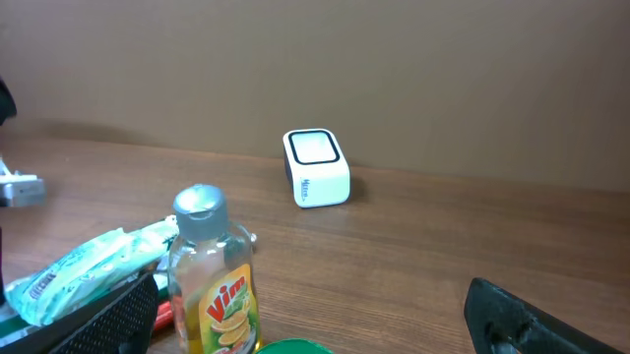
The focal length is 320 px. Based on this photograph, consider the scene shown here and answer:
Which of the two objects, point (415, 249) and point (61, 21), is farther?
point (61, 21)

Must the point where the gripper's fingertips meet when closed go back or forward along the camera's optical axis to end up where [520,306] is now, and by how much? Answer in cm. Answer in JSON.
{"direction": "back", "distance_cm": 2.2}

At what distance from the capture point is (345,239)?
0.426m

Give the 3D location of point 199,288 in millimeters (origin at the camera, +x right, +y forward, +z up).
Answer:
(-71, 200, -71)

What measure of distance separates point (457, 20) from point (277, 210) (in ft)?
1.326

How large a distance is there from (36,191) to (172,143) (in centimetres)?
40.1

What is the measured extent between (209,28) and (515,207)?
61.0 cm

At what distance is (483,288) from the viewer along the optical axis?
3.39 inches

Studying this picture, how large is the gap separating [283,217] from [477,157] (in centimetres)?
37.0

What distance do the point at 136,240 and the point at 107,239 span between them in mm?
30

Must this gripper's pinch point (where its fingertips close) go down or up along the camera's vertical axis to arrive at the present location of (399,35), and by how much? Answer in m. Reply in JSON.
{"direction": "up", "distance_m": 0.263}

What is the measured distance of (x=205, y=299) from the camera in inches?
7.96

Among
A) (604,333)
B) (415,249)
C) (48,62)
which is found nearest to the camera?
(604,333)

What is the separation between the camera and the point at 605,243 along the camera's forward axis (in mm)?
418

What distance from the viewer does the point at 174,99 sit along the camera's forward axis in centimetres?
67.1

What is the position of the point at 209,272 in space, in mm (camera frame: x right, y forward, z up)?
(-64, 199, -60)

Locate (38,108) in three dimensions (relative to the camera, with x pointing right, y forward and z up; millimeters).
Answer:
(-669, 774, 166)

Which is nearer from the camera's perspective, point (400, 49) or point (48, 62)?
point (400, 49)

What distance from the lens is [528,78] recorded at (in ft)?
1.641

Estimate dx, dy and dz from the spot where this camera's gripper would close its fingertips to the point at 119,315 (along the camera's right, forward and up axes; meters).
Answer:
(-0.046, -0.019, 0.001)

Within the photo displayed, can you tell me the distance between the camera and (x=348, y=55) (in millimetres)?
550

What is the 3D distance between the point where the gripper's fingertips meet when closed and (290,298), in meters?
0.256

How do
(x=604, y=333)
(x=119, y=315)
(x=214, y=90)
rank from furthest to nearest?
(x=214, y=90) > (x=604, y=333) > (x=119, y=315)

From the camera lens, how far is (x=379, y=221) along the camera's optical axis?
46.6 centimetres

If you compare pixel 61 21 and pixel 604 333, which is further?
pixel 61 21

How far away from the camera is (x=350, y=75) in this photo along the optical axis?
0.564 meters

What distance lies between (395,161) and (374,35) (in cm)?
23.1
